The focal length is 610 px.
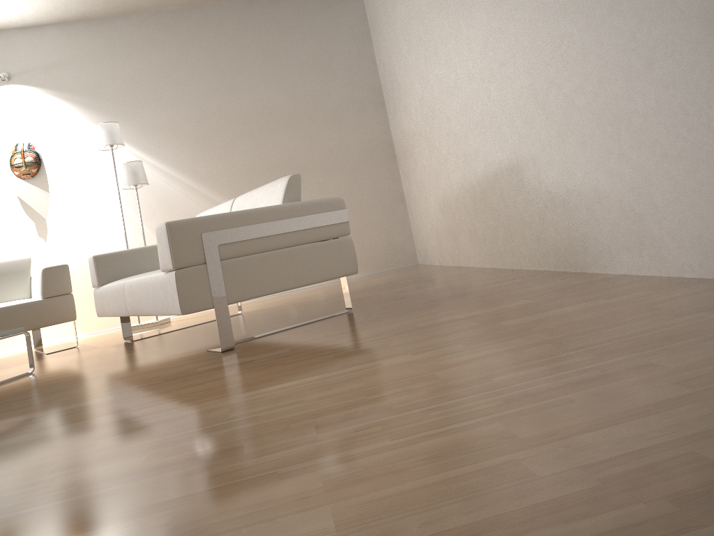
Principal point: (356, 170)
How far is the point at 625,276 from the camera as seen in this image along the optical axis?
7.85 ft

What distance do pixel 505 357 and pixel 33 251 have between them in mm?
4931

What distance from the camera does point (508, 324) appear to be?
189 cm

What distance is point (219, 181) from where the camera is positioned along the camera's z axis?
5582mm

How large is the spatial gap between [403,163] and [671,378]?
4588 millimetres

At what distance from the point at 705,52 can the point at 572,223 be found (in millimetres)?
1135

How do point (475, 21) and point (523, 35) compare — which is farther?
point (475, 21)

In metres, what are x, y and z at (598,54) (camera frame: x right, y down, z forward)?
(0.93, -0.45, 2.36)

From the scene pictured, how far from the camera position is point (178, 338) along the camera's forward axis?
11.4 feet

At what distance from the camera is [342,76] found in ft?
19.3

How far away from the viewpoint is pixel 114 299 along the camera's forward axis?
3.42 metres

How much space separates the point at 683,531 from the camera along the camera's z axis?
2.02 feet

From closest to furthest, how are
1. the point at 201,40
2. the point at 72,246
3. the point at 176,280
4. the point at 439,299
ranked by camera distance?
the point at 176,280
the point at 439,299
the point at 72,246
the point at 201,40

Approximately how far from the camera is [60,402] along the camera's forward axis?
2131 mm

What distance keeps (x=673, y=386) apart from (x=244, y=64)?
517cm

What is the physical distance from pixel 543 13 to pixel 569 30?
0.22 m

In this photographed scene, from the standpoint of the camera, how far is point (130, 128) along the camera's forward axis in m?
5.53

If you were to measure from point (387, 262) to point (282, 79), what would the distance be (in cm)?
199

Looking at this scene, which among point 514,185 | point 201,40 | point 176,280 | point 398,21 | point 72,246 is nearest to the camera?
point 176,280

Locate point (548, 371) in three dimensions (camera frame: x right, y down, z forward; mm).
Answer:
(404, 425, 1288)

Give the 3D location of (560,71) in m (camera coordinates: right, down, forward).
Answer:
(0.89, -0.43, 2.65)

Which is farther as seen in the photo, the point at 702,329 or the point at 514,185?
the point at 514,185

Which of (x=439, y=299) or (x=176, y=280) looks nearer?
(x=176, y=280)
